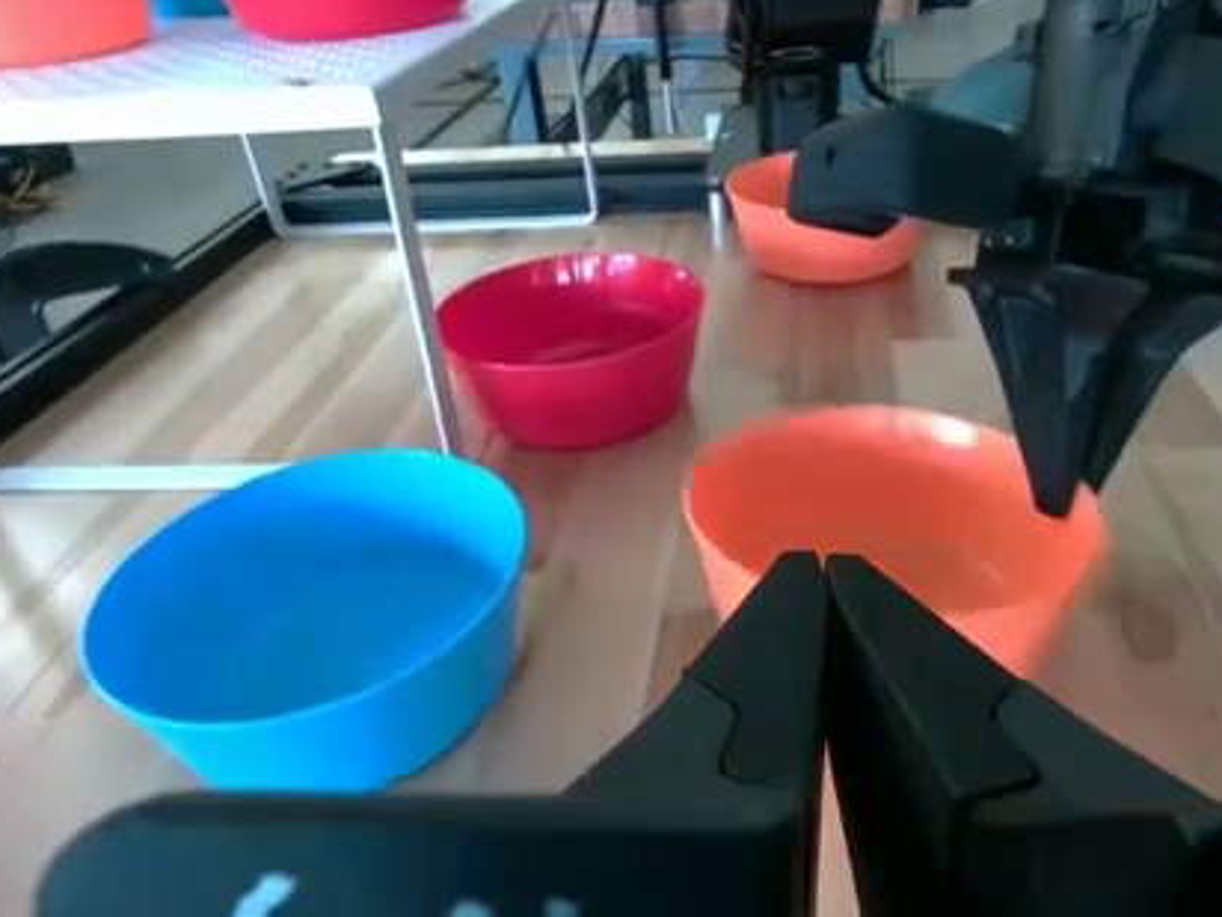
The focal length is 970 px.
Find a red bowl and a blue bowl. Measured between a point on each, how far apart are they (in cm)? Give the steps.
Red bowl: pixel (567, 327), depth ≈ 46.1 cm
Blue bowl: pixel (304, 624), depth ≈ 31.1 cm
Offset across the image ≈ 12.8 cm
Depth offset = 46.1 - 31.1 = 15.0 cm
Straight-line distance = √(offset across the image² + depth offset²) = √(12.8² + 15.0²) = 19.7 cm
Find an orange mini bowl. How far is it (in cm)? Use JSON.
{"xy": [805, 253], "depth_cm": 51.7}
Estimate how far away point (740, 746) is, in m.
0.063
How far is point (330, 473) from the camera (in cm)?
31.2
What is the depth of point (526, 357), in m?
0.451
